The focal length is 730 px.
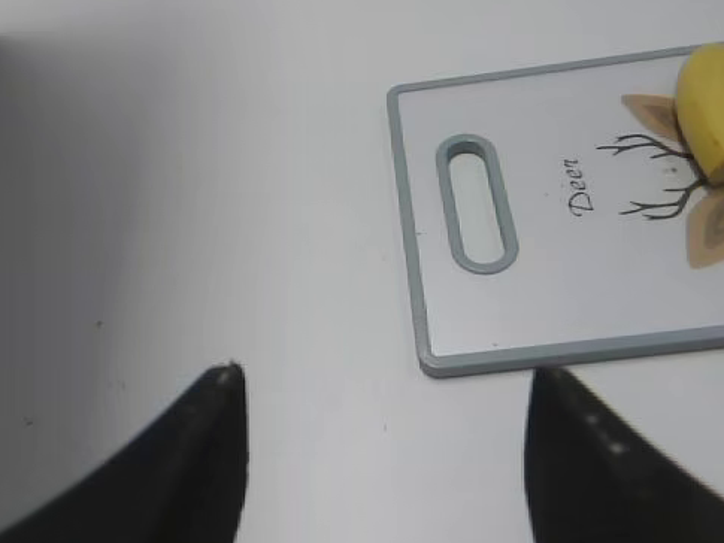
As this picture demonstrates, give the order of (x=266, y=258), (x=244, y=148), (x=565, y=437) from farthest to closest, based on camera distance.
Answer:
(x=244, y=148) > (x=266, y=258) > (x=565, y=437)

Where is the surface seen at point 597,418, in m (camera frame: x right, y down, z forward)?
(0.031, 0.019, 0.099)

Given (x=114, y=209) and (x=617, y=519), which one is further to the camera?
(x=114, y=209)

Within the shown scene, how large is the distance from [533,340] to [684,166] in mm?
158

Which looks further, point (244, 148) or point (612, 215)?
point (244, 148)

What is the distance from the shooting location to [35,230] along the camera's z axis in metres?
0.480

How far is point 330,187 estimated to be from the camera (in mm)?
479

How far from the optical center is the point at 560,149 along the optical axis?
473 millimetres

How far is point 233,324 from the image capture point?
429 mm

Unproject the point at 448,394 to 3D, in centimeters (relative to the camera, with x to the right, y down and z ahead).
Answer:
(4.6, 6.5, 39.5)

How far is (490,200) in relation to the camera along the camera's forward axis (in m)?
0.459

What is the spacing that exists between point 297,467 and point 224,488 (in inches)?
11.06

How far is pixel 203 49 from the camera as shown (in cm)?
56.4

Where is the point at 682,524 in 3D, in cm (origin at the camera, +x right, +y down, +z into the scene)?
(3.2, 2.5, 7.6)

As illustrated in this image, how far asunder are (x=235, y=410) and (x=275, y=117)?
0.429 metres

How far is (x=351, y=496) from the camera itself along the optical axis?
37.0cm

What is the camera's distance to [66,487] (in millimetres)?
387

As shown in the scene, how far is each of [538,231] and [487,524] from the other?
17.2cm

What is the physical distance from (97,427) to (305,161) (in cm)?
20.8

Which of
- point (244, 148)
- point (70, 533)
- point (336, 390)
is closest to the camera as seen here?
point (70, 533)

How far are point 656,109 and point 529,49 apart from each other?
104 millimetres

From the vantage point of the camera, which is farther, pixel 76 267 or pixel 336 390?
pixel 76 267

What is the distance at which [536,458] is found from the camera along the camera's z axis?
0.113m
